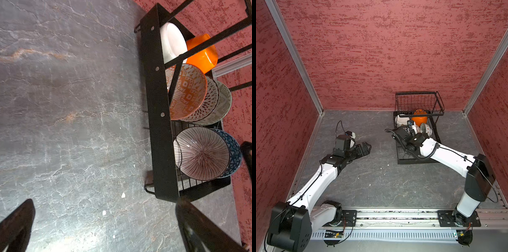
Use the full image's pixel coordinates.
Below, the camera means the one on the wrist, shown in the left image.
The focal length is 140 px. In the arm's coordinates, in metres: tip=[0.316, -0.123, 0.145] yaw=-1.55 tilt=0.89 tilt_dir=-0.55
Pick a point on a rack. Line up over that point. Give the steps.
Rack: pixel (158, 108)
Going straight down, the gripper lands at: (50, 183)
Offset right in the picture: about 0.190 m
Offset up in the picture: about 0.126 m
Picture right, in the arm's axes = (cos(yaw), sin(yaw)) = (cos(-1.55), sin(-1.55)) = (0.021, -1.000)
Picture up, in the arm's axes = (-sin(yaw), cos(yaw)) = (1.000, 0.021)
Move = offset right * picture right + offset up * picture up = 0.190 * (0.021, -1.000) + 0.126 * (1.000, 0.021) = (0.130, -0.187) m
New position = tip + move = (0.316, -0.123) + (0.130, -0.187) = (0.446, -0.310) m
Distance to move = sqrt(0.130^2 + (-0.187)^2) = 0.228 m
Lined up before moving (within 0.02 m)? 0.228 >= 0.02, so no
